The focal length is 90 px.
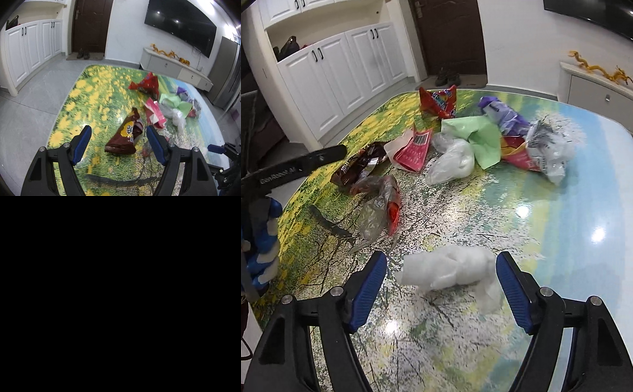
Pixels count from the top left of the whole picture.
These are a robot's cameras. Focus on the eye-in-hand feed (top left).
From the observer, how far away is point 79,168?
0.355 feet

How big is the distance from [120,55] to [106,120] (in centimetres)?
149.6

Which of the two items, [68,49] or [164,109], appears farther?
[68,49]

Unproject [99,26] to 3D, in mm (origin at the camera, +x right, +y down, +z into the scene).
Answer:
(-432, -1630, 1476)

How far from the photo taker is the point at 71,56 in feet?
5.422

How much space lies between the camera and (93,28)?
4.972 ft

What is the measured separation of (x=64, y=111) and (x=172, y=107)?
0.850 feet

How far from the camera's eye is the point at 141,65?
1423mm

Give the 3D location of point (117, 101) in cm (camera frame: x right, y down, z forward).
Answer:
(-0.5, -0.1, 23.0)

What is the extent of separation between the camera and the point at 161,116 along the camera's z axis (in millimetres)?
175

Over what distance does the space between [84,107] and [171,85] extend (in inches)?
13.79

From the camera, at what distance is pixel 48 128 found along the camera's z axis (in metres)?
0.553

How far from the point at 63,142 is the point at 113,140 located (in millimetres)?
92

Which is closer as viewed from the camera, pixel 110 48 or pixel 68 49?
pixel 110 48

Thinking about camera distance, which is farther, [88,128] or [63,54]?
[63,54]

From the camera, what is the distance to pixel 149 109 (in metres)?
0.194

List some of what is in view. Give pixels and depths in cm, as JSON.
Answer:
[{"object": "pink torn carton", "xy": [155, 115], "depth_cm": 17.4}, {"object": "yellow logo", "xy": [125, 134], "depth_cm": 13.5}]

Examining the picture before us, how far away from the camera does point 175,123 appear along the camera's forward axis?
0.187m
